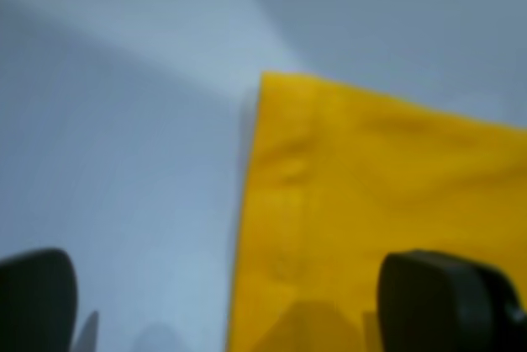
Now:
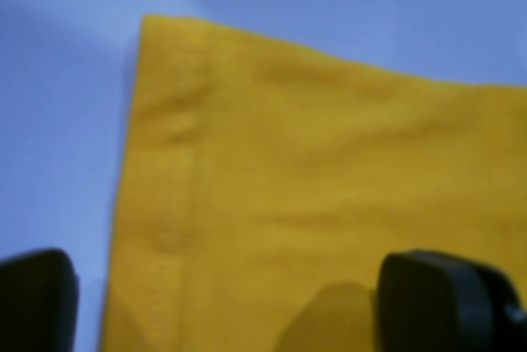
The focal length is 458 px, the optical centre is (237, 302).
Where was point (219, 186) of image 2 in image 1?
[327, 223]
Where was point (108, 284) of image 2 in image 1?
[231, 308]
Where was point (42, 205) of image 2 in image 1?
[176, 236]
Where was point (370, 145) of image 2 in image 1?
[460, 189]
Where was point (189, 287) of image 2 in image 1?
[303, 312]
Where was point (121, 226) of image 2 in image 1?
[244, 256]
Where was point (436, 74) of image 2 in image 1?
[521, 124]
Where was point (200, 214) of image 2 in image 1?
[311, 247]
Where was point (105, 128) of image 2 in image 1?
[228, 170]
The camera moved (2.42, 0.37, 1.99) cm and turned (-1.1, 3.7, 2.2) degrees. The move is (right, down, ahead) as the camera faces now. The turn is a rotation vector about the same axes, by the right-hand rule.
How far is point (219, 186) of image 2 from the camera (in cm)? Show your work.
Match in image 1: (327, 223)
Lens distortion: small
Corrected for the turn = (327, 223) rotated by (1.1, -3.7, -2.2) degrees = (294, 212)
Disparity in x = 294 - 219 = 75 px
Pixels from centre = 294 - 237 = 57 px
Depth = (focal length * move right - pixels from centre * move ahead) / disparity = (458 * 2.42 - 57 * 1.99) / 75 = (1108.36 - 113.43) / 75 = 994.93 / 75 = 13.3 cm
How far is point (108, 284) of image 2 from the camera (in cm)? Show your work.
Match in image 1: (231, 308)
Lens distortion: small
Corrected for the turn = (231, 308) rotated by (1.1, -3.7, -2.2) degrees = (201, 300)
Disparity in x = 201 - 108 = 93 px
Pixels from centre = 201 - 237 = -36 px
Depth = (focal length * move right - pixels from centre * move ahead) / disparity = (458 * 2.42 - (-36) * 1.99) / 93 = (1108.36 - (-71.64)) / 93 = 1180 / 93 = 12.7 cm
